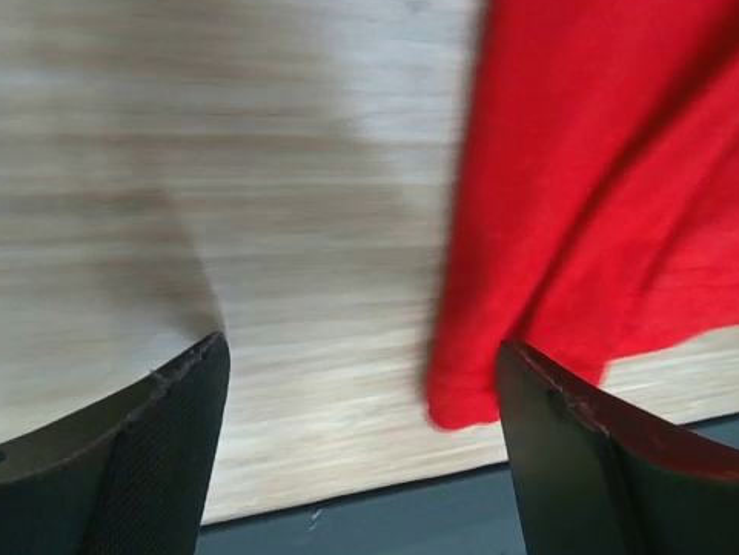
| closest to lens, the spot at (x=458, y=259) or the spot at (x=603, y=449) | spot at (x=603, y=449) |
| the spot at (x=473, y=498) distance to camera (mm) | 233 |
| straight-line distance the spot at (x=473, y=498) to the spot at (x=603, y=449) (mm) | 162 |
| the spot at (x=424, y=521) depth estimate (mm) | 230 |
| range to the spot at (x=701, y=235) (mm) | 179 |
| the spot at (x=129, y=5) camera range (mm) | 102 |
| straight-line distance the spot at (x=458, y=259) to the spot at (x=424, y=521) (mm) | 122 |
